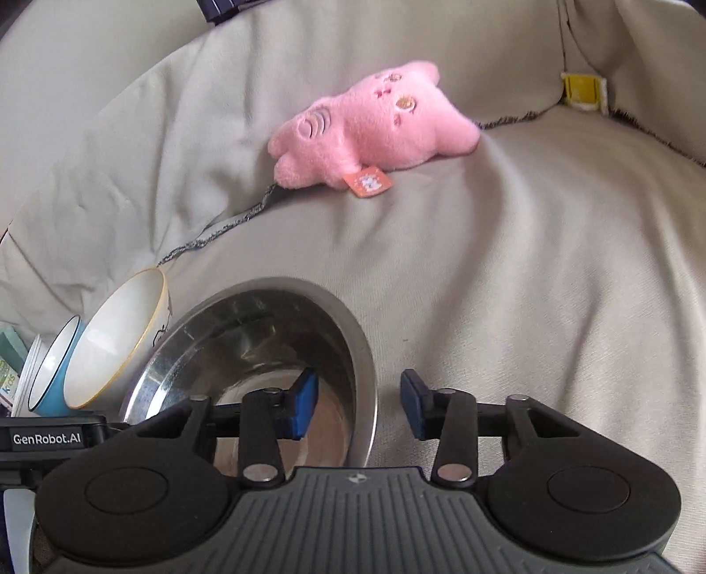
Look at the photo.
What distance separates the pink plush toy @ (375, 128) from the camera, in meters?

0.317 meters from the camera.

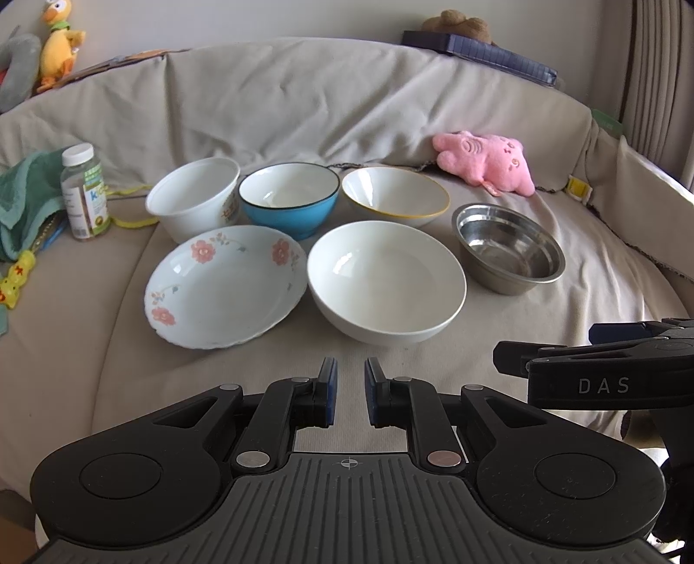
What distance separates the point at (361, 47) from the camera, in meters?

0.523 meters from the camera.

